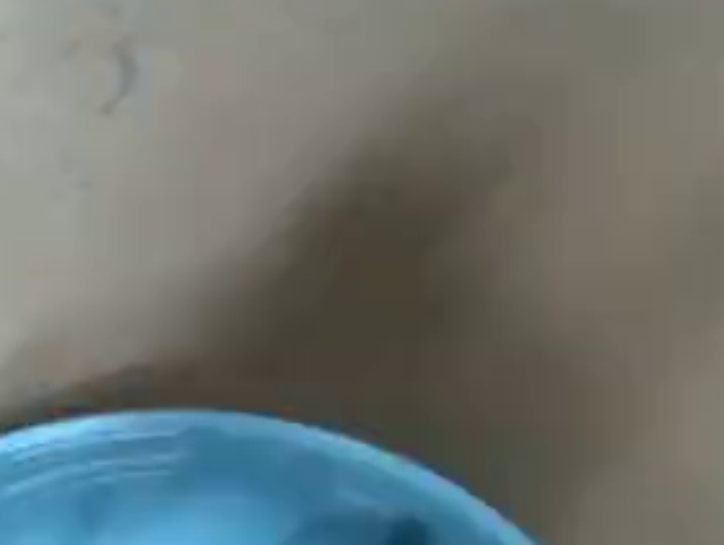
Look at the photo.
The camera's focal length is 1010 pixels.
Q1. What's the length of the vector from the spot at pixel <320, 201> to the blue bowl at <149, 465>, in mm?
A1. Around 63 millimeters.

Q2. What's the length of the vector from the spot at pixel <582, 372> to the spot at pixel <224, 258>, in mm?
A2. Around 79 millimeters.

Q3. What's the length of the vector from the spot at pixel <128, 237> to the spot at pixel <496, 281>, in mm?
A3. Around 75 millimeters.

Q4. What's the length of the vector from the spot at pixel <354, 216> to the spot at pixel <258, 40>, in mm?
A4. Around 39 millimeters.

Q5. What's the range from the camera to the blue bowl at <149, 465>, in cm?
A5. Around 19.8 centimeters.

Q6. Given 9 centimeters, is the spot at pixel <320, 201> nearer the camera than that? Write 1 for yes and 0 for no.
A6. 0

